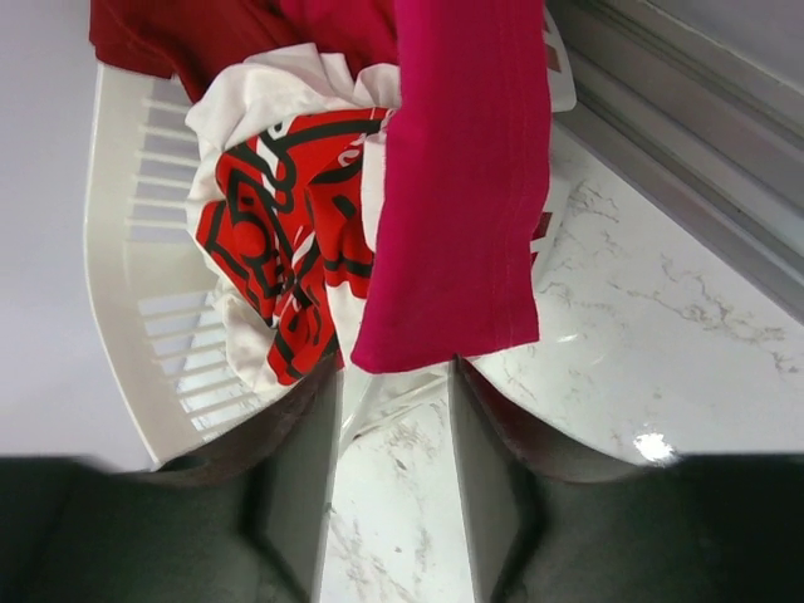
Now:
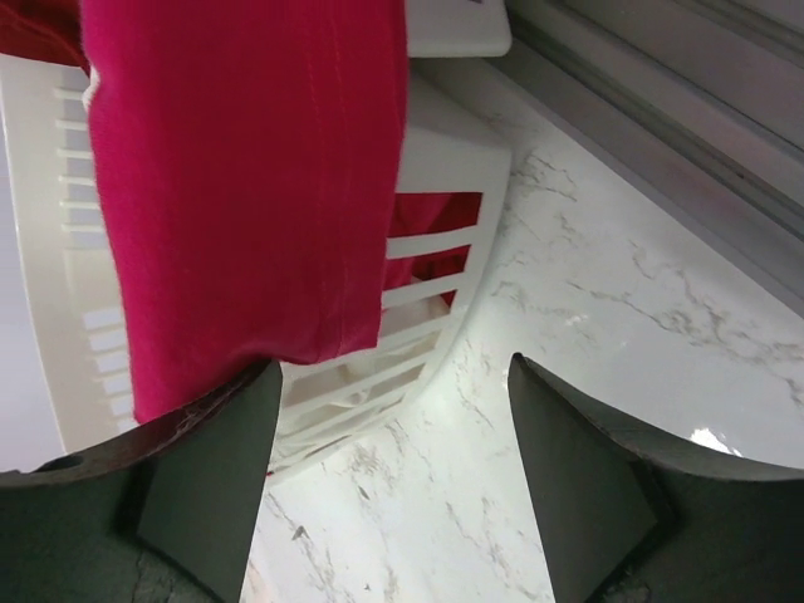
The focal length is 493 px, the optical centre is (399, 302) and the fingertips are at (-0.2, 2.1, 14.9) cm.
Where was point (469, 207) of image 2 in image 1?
[542, 223]
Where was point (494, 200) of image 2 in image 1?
[557, 218]
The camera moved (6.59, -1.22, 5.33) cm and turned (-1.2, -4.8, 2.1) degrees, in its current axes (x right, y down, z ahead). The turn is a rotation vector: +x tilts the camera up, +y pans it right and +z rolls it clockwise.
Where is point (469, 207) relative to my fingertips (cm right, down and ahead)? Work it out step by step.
Match in image 1: (542, 223)
Lens distortion: small
With the camera's turn undone = (542, 223) rotated by (1.2, 4.8, -2.1) degrees = (585, 204)
Disparity in x = 585 − 469 = 116 px
Pixels from centre = 585 − 399 = 186 px
Depth = (focal length × move right − pixels from centre × move ahead) / disparity = (493 × 6.59 − 186 × 5.33) / 116 = (3248.87 − 991.38) / 116 = 2257.49 / 116 = 19.5 cm
Right of the camera = (x − centre x) × depth / focal length = (469 − 399) × 19.5 / 493 = 2.8 cm
Down from the camera = (y − centre y) × depth / focal length = (207 − 302) × 19.5 / 493 = -3.8 cm
Offset = (right, down, depth) − fingertips = (2.8, -3.8, 19.5) − (-0.2, 2.1, 14.9) = (3.0, -5.9, 4.6) cm
Between the fingers? no
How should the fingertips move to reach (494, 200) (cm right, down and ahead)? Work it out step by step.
Match in image 1: (557, 218)
Lens distortion: small
With the camera's turn undone = (557, 218) rotated by (1.2, 4.8, -2.1) degrees = (601, 198)
Disparity in x = 601 − 494 = 107 px
Pixels from centre = 601 − 399 = 202 px
Depth = (focal length × move right − pixels from centre × move ahead) / disparity = (493 × 6.59 − 202 × 5.33) / 107 = (3248.87 − 1076.66) / 107 = 2172.21 / 107 = 20.3 cm
Right of the camera = (x − centre x) × depth / focal length = (494 − 399) × 20.3 / 493 = 3.9 cm
Down from the camera = (y − centre y) × depth / focal length = (200 − 302) × 20.3 / 493 = -4.2 cm
Offset = (right, down, depth) − fingertips = (3.9, -4.2, 20.3) − (-0.2, 2.1, 14.9) = (4.1, -6.3, 5.4) cm
Between the fingers? no
